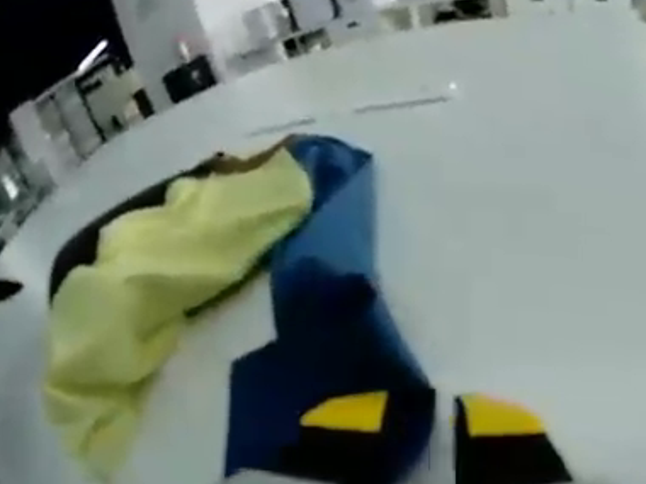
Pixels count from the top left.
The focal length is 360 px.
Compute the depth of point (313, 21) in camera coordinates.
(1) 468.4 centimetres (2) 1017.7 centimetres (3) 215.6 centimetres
3
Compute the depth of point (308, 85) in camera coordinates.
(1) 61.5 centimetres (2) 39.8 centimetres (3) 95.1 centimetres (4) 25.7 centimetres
1
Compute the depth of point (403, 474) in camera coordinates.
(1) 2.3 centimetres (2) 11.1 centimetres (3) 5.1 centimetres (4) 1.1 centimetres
2
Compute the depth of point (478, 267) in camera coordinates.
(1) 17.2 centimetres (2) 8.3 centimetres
1
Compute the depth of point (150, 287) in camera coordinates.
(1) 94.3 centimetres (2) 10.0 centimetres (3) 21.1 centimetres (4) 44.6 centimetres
3
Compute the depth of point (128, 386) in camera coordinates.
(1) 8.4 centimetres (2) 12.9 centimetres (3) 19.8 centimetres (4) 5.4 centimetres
3
